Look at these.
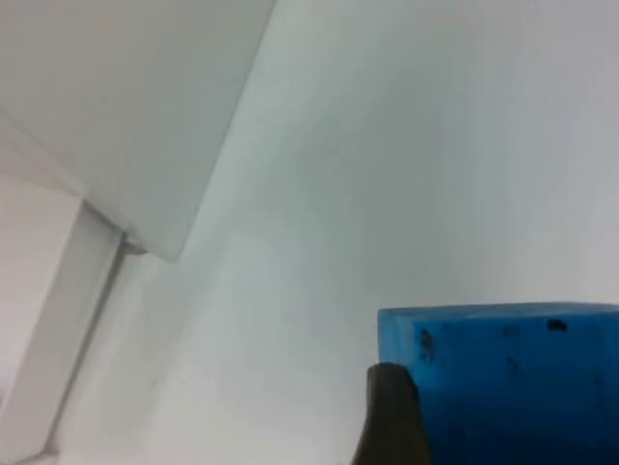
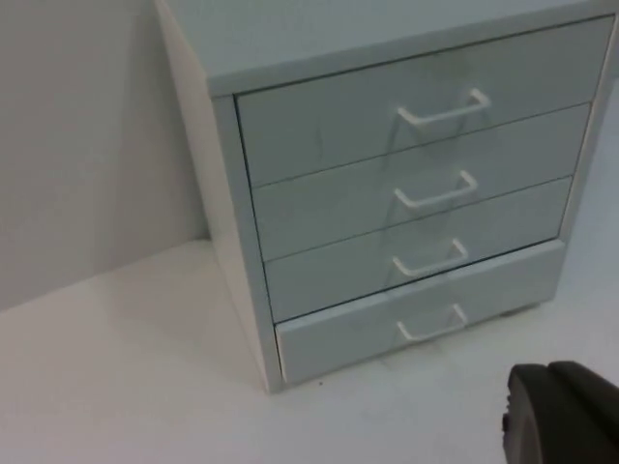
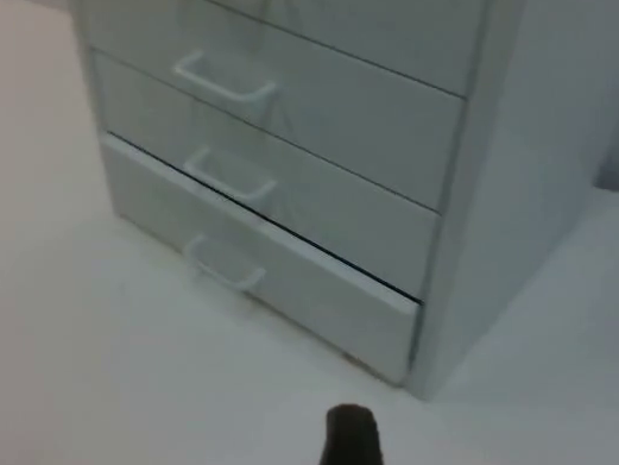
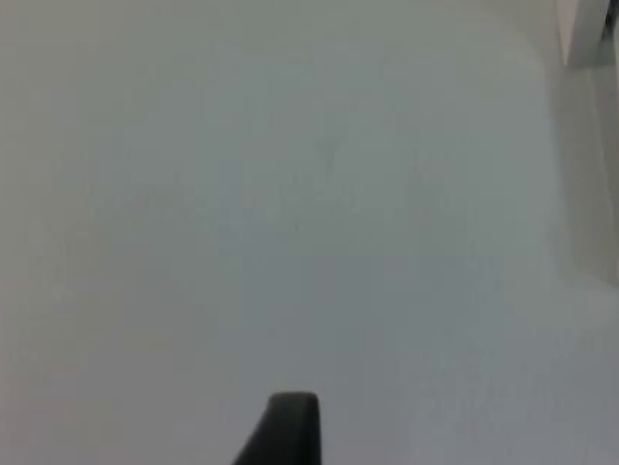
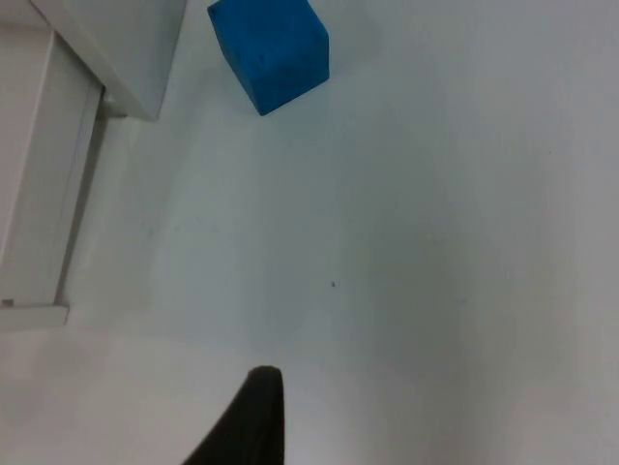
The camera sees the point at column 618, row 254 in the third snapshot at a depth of 64.6 centimeters.
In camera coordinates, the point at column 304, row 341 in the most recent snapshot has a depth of 33.2 centimeters.
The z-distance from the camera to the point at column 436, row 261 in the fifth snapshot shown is 33.7 centimeters.
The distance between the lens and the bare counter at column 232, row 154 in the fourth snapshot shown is 48.9 centimeters.
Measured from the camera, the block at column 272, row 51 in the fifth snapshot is 31.9 centimeters away.
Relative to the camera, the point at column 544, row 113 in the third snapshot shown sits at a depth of 42.6 centimeters.
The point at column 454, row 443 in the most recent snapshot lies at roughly 31.5 centimeters from the camera.
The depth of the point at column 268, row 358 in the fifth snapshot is 33.1 centimeters.
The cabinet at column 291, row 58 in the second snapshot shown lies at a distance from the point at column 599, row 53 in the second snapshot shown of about 26.7 centimeters.
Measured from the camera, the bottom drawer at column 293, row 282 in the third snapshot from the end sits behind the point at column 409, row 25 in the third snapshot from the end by 16.9 centimeters.
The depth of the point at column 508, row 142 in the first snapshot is 36.5 centimeters.
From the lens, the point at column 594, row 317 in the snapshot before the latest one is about 42.2 centimeters away.
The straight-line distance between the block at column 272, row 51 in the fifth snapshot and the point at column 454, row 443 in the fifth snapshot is 23.1 centimeters.
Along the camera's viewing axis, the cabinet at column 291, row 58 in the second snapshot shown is 41.3 centimeters out.
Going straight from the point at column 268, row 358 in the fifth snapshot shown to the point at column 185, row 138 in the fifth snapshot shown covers 14.4 centimeters.
